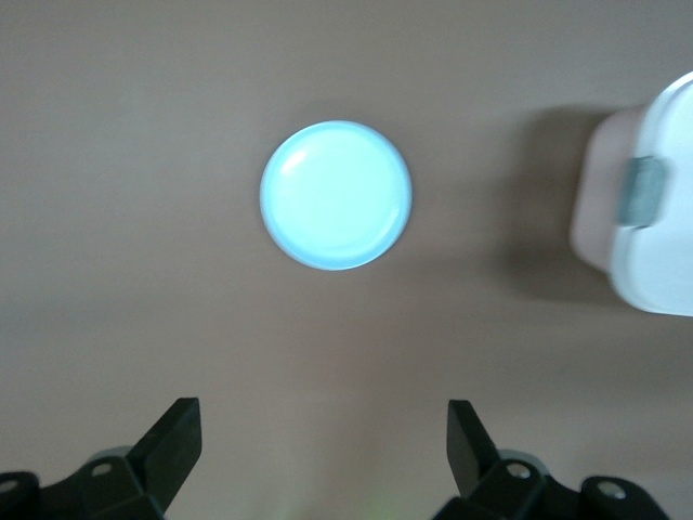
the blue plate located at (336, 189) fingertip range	40.3 cm
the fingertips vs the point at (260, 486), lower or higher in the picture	higher
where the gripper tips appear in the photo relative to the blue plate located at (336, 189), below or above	below
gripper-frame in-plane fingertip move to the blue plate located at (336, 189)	0.8 cm left, 12.5 cm up
